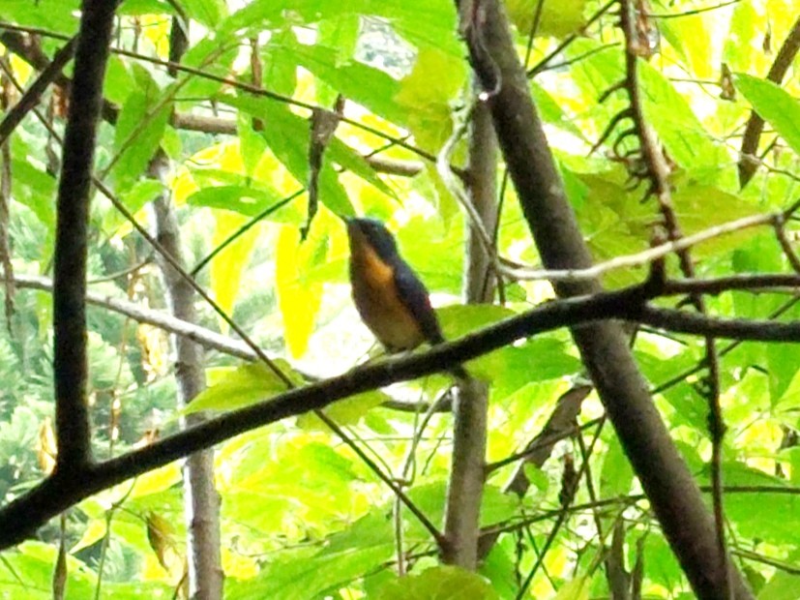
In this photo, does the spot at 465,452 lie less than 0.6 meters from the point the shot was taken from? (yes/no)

No.

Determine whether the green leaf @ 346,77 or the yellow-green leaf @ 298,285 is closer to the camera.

green leaf

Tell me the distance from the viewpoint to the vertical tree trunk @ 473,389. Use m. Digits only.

1.40

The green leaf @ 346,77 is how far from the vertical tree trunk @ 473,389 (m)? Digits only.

0.28

